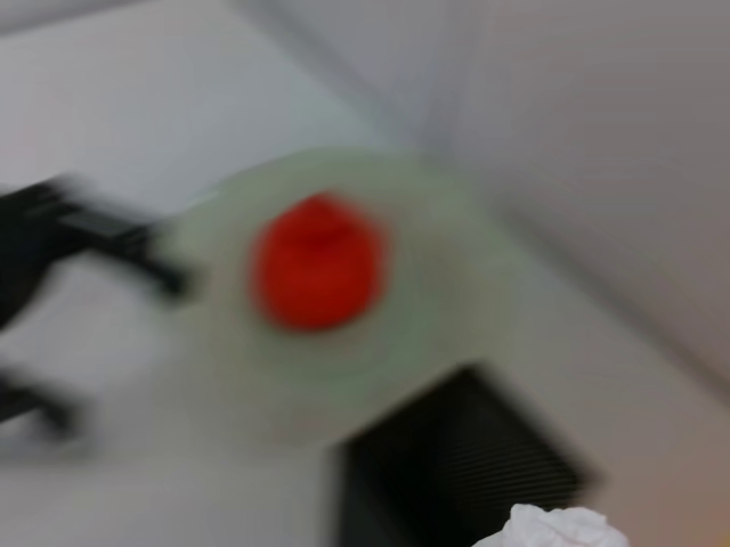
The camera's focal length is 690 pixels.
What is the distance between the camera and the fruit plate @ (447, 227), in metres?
0.475 m.

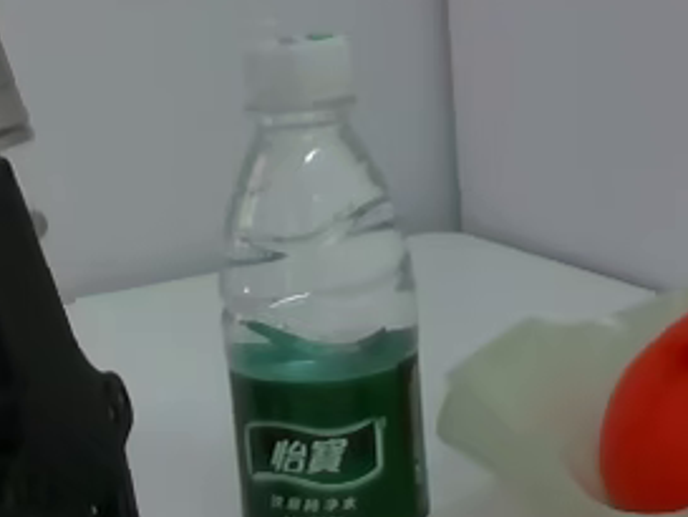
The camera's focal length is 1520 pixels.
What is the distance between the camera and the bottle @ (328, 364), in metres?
0.444 m.

